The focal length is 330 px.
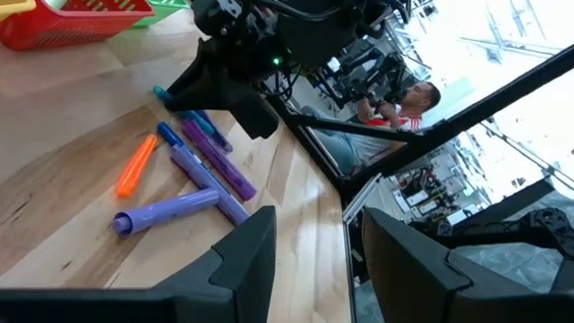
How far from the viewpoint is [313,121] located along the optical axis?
29.75 inches

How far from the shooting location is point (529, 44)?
3.610 meters

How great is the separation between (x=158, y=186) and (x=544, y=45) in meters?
4.561

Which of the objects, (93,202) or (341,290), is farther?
(341,290)

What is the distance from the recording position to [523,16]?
11.759ft

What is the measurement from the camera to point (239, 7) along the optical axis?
338 millimetres

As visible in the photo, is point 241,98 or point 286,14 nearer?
point 286,14

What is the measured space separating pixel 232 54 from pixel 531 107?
15.373ft

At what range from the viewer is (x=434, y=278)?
6.3 cm

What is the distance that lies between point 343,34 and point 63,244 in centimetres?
26.9

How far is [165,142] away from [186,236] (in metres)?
0.109

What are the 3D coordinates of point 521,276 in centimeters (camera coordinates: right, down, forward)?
(144.5, 70.9, 196.1)

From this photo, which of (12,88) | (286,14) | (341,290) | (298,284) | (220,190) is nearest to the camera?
(12,88)

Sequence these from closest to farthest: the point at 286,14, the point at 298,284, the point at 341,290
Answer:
the point at 286,14 < the point at 298,284 < the point at 341,290

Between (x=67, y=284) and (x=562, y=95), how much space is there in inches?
180.57

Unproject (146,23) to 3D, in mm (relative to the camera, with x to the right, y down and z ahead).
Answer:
(-188, -183, 444)

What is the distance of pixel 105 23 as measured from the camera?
0.302 metres

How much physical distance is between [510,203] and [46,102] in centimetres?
286.5

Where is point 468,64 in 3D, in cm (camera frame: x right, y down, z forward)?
(220.6, -117.3, 393.5)

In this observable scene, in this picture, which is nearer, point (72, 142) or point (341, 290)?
point (72, 142)

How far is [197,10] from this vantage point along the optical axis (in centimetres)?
33.1

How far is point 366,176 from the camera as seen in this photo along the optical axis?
797mm

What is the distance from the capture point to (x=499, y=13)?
12.027 feet
